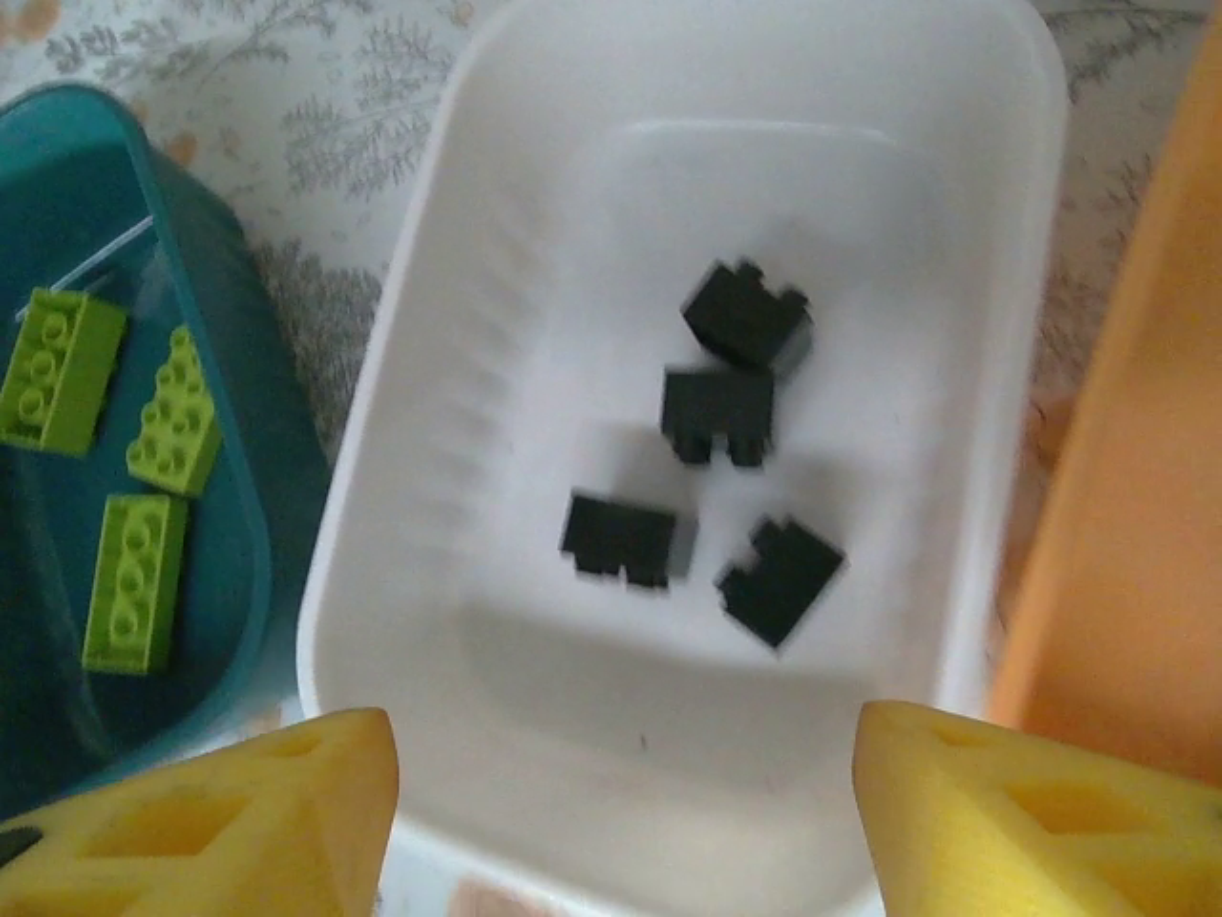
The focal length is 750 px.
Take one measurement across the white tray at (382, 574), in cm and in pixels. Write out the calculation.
Real size ≈ 16.4 cm
Opposite edges: (358, 391), (1009, 489)
Size in the image = √((1009 - 358)² + (489 - 391)²) = 658 px
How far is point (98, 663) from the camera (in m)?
0.274
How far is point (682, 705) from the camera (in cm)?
22.9
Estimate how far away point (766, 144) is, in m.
0.248
